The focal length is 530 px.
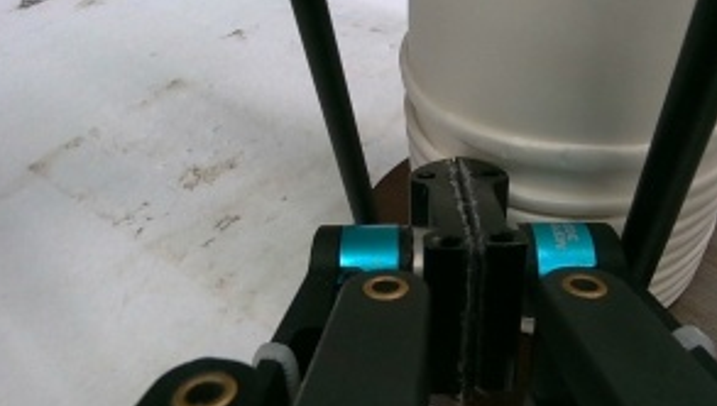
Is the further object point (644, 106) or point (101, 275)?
point (101, 275)

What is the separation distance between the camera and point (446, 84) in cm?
9.1

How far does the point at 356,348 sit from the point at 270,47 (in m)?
0.242

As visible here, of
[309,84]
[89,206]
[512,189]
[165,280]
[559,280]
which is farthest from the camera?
[309,84]

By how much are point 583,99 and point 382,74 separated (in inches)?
6.70

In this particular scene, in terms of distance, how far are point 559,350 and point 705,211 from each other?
5.4 cm

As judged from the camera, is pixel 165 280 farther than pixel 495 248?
Yes

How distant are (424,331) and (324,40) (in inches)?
2.50

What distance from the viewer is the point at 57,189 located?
214 millimetres

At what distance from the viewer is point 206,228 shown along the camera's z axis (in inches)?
7.25

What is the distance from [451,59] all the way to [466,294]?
38mm

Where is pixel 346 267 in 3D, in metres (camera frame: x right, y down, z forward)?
(-0.002, 0.010, 0.080)

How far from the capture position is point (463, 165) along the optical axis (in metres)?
0.092

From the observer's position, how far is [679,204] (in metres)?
0.065

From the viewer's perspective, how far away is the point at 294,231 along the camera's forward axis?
17.6 cm

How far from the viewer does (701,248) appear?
105 millimetres

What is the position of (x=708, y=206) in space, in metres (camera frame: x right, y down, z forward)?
(0.065, 0.001, 0.092)

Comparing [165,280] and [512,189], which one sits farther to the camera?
[165,280]

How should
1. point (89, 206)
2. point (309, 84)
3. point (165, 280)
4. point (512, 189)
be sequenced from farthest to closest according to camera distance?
point (309, 84) → point (89, 206) → point (165, 280) → point (512, 189)

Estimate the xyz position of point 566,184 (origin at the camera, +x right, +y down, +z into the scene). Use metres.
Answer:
(0.035, -0.003, 0.086)

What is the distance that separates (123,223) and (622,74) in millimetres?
171

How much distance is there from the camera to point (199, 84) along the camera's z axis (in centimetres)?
25.9

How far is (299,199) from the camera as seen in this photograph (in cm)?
18.7
